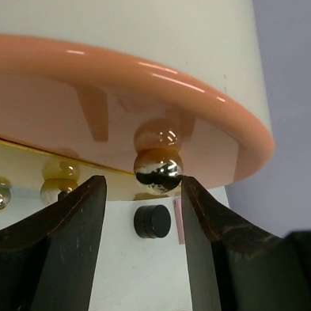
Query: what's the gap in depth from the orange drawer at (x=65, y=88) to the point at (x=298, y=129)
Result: 54.3 centimetres
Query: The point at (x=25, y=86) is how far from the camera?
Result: 8.8 centimetres
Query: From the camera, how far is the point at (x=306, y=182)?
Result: 64.4 centimetres
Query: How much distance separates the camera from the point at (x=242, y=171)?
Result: 17.6 centimetres
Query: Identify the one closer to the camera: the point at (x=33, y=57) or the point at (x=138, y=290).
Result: the point at (x=33, y=57)
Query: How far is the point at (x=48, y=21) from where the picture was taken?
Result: 8.2 centimetres
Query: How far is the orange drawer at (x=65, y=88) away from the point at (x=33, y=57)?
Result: 1.3 centimetres
